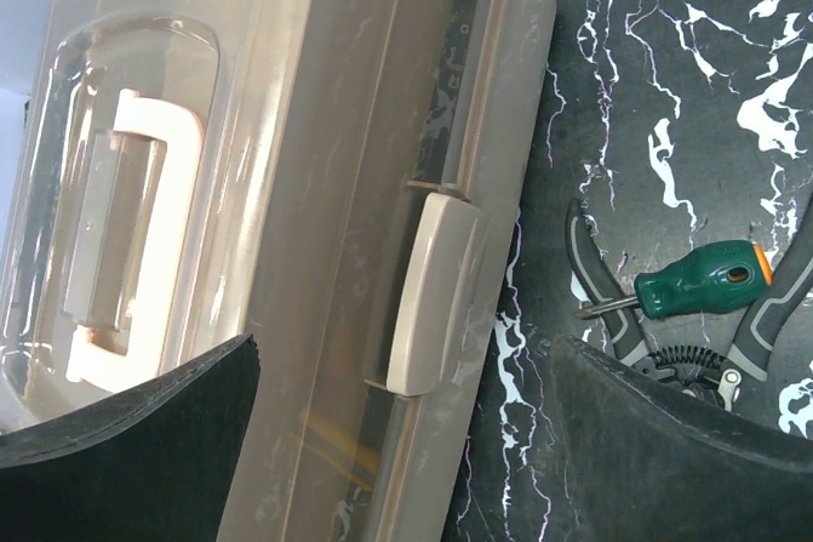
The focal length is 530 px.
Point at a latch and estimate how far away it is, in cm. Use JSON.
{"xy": [428, 291], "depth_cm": 22.3}
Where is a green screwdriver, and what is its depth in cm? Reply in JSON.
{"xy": [700, 279], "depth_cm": 25.7}
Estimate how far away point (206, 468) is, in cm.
11.2
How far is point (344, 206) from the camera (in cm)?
21.8
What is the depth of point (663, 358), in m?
0.290
